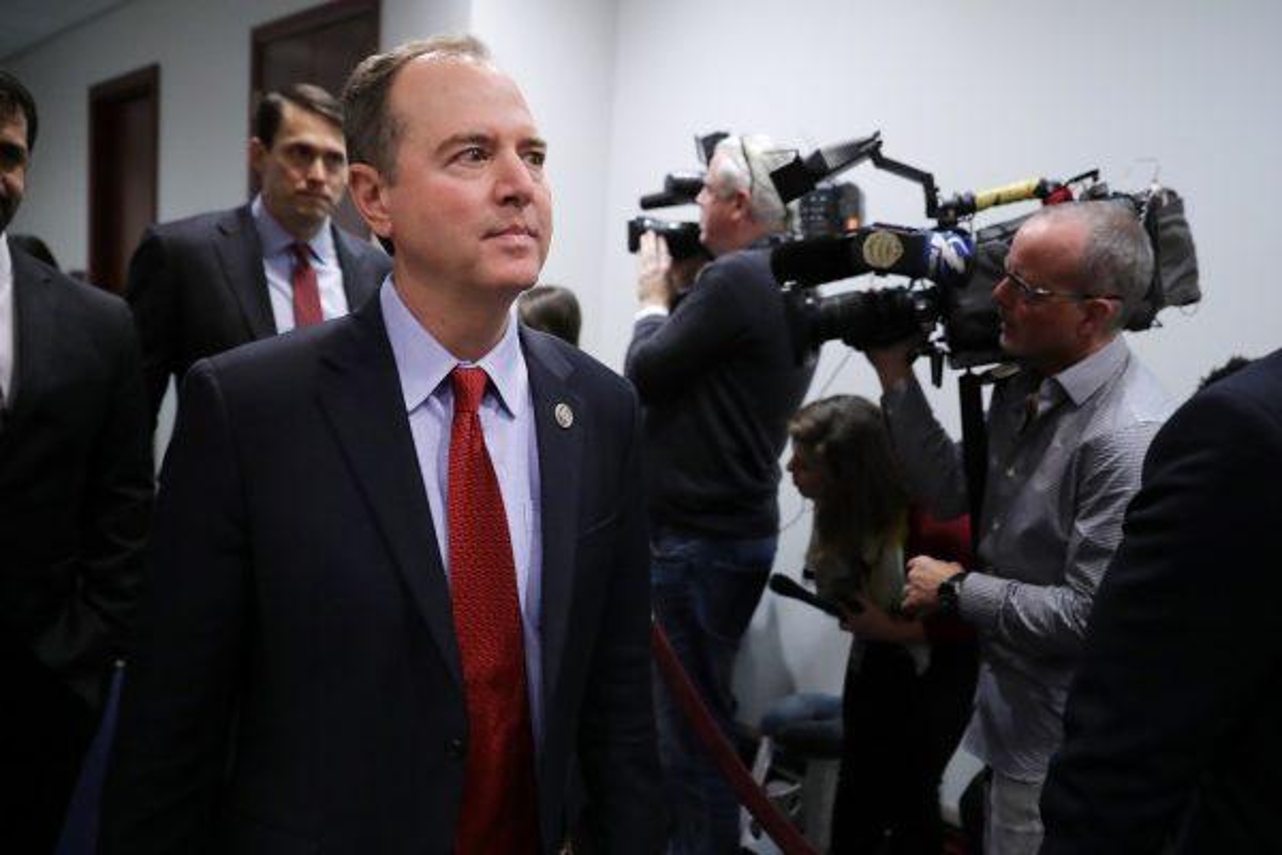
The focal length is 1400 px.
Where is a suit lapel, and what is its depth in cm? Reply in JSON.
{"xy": [387, 467], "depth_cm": 123.0}
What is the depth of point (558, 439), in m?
1.33
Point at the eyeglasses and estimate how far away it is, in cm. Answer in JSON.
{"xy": [1045, 293], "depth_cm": 163.0}
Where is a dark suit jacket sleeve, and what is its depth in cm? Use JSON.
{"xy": [110, 522], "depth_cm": 170.2}
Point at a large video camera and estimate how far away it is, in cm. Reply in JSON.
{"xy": [947, 261], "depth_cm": 170.5}
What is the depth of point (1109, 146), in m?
2.33
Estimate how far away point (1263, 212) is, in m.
2.17
